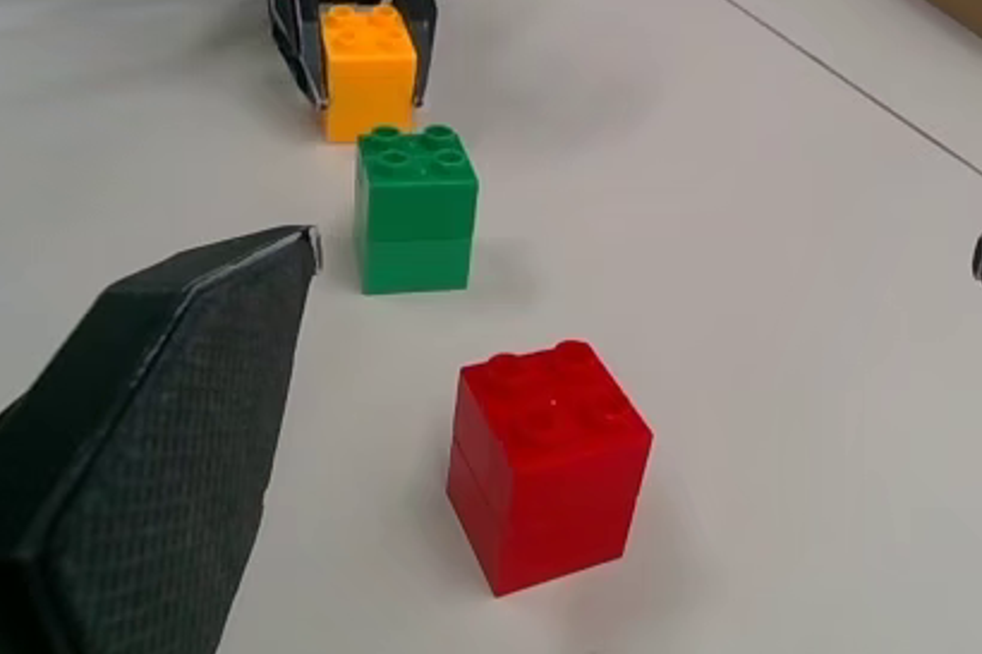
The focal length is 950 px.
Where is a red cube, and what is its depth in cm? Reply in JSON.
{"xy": [549, 461], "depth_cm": 18.3}
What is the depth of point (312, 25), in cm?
34.3
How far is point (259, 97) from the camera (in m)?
0.365
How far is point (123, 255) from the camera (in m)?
0.272
